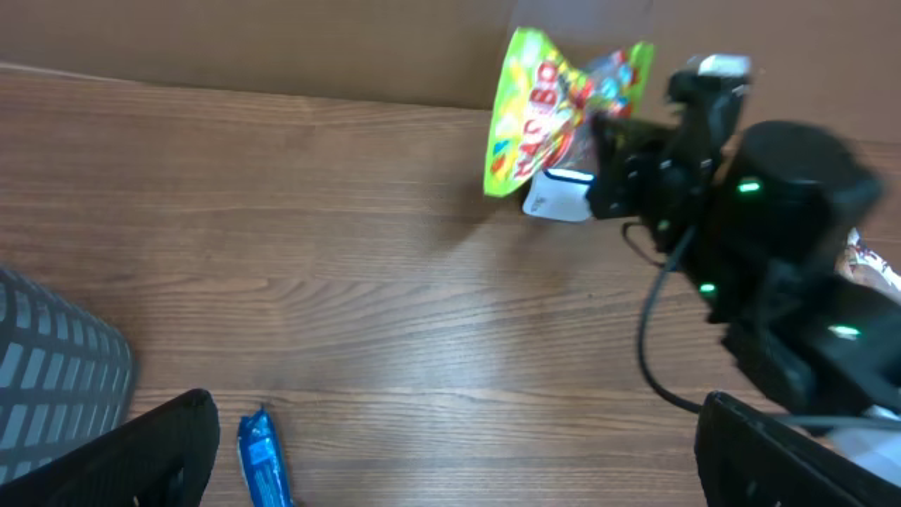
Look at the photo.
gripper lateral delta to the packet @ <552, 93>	Right 8.7 cm
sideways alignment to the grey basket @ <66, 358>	Left 28.4 cm
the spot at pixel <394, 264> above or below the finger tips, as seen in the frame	Above
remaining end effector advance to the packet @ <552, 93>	35.9 cm
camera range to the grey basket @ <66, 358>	33.2 cm
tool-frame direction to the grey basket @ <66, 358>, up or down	Down
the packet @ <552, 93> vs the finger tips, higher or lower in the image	Higher
